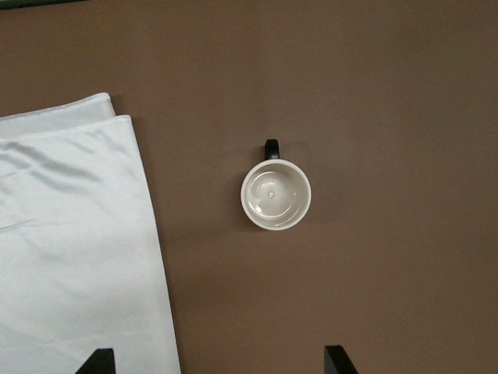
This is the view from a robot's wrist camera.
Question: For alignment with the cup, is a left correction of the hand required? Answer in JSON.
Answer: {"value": false}

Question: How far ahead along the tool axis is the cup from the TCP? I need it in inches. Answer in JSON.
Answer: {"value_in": 15.8}

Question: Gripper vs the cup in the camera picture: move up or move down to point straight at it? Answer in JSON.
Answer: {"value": "up"}

